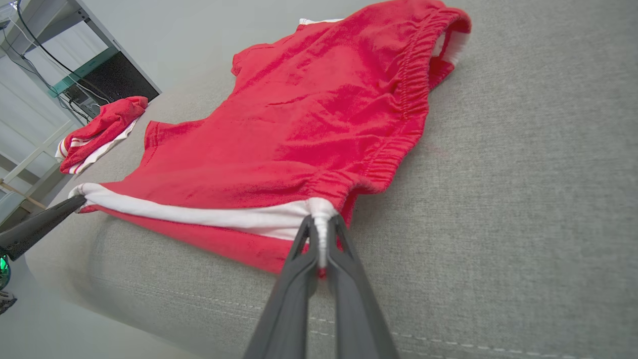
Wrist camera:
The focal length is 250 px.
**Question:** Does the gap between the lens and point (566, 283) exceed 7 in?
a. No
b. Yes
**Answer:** a

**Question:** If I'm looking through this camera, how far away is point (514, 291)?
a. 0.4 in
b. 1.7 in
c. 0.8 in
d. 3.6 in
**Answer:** d

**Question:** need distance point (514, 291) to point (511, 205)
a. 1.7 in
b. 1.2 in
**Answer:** a

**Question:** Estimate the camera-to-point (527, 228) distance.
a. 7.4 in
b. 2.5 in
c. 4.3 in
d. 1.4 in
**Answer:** c

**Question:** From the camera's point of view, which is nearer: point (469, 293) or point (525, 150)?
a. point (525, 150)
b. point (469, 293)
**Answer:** b

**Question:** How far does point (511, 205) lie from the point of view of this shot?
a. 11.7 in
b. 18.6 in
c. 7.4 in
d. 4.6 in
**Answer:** d

